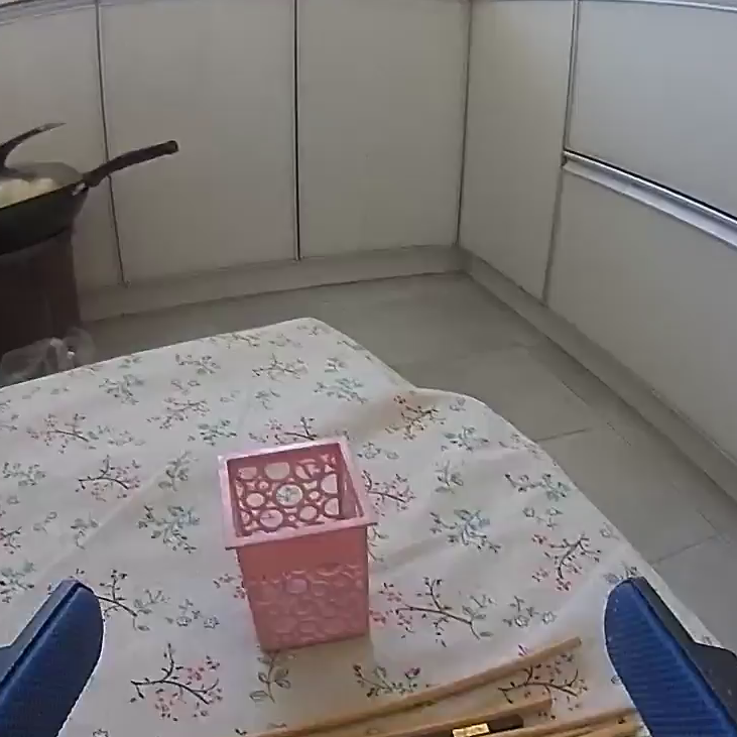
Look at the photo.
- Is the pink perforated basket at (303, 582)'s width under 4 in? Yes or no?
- yes
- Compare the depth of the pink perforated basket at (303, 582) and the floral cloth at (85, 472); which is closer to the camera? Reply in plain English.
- Between the pink perforated basket at (303, 582) and the floral cloth at (85, 472), the one more in the foreground is the pink perforated basket.
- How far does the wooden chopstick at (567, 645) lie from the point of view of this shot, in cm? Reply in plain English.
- The distance from the camera to the wooden chopstick at (567, 645) is 35.0 cm.
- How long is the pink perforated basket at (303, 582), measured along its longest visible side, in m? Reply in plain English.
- In real life, the pink perforated basket at (303, 582) is about 0.121 m long.
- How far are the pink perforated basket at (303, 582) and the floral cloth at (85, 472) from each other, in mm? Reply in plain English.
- The pink perforated basket at (303, 582) and the floral cloth at (85, 472) sit about 255 mm from each other.
